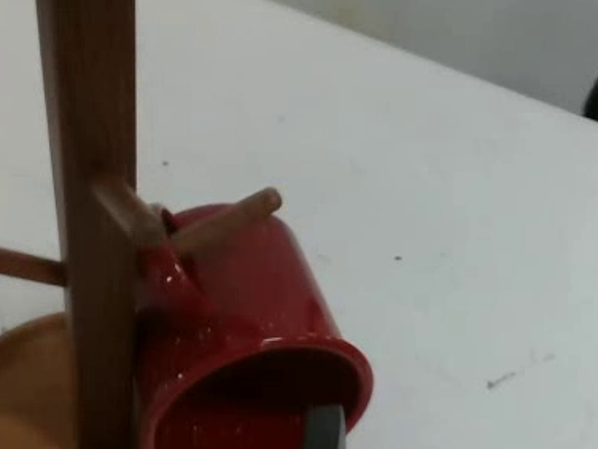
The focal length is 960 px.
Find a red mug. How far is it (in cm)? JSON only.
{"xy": [239, 341], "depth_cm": 36.1}
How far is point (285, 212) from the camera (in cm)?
59.2
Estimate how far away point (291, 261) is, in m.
0.409
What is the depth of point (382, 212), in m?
0.611
